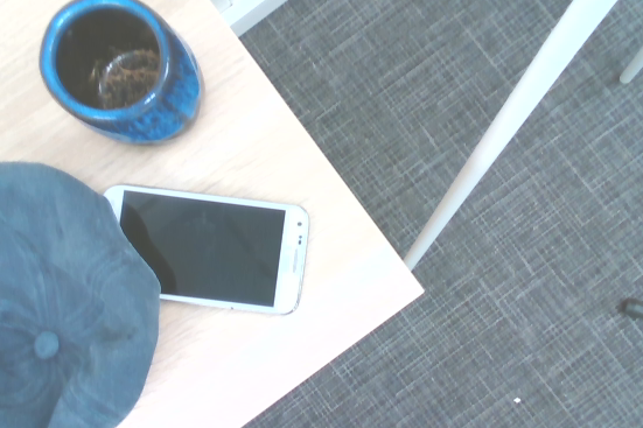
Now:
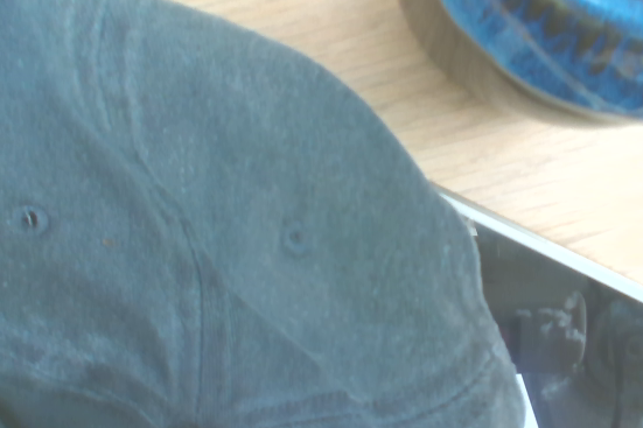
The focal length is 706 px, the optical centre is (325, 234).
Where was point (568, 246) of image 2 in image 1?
[205, 192]
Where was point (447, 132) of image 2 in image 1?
[140, 163]
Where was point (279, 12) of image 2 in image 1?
[59, 139]
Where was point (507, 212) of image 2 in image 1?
[175, 187]
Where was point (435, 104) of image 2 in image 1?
[132, 154]
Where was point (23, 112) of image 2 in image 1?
out of view
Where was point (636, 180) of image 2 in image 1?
[221, 158]
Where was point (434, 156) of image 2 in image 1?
[138, 174]
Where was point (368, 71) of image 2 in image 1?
[101, 150]
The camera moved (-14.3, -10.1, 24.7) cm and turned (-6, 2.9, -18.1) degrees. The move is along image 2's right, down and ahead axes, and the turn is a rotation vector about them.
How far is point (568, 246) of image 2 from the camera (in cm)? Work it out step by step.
Same point in image 1: (205, 192)
Lens distortion: small
Corrected for the turn = (205, 192) rotated by (6, -2.9, 18.1) degrees = (198, 76)
Disparity in x = 198 − 568 = -370 px
Pixels from centre = 198 − 325 = -127 px
Depth = (focal length × move right − pixels from centre × move ahead) ÷ disparity = (706 × (-14.3) − (-127) × 24.7) ÷ (-370) = (-10095.8 − (-3136.9)) ÷ (-370) = -6958.9 ÷ (-370) = 18.8 cm
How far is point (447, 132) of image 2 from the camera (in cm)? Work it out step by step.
Same point in image 1: (140, 163)
Lens distortion: small
Corrected for the turn = (140, 163) rotated by (6, -2.9, 18.1) degrees = (142, 25)
Disparity in x = 142 − 447 = -305 px
Pixels from centre = 142 − 325 = -183 px
Depth = (focal length × move right − pixels from centre × move ahead) ÷ disparity = (706 × (-14.3) − (-183) × 24.7) ÷ (-305) = (-10095.8 − (-4520.1)) ÷ (-305) = -5575.7 ÷ (-305) = 18.3 cm
